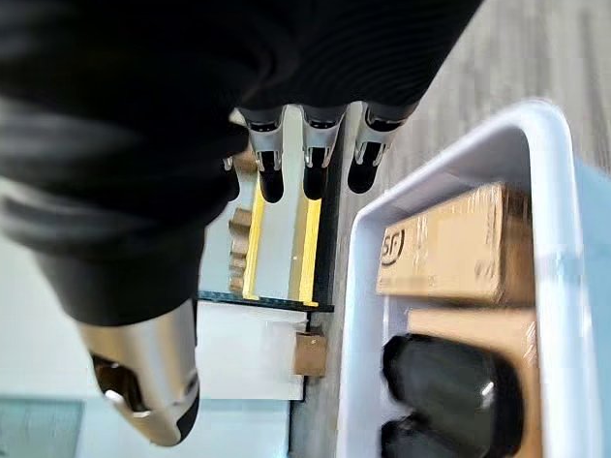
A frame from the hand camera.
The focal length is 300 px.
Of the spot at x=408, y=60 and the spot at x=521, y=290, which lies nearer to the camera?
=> The spot at x=408, y=60 is in front.
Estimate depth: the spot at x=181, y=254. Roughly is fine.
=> About 60 millimeters.
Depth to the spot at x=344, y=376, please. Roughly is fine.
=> Maybe 472 millimeters.
